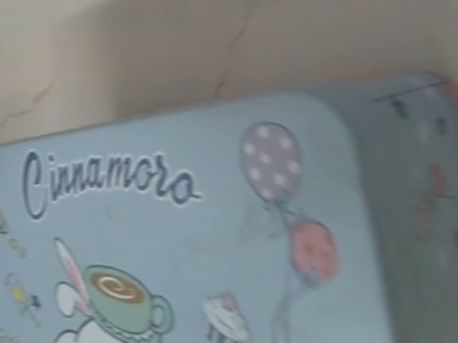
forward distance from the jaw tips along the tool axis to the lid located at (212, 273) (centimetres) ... 2.3
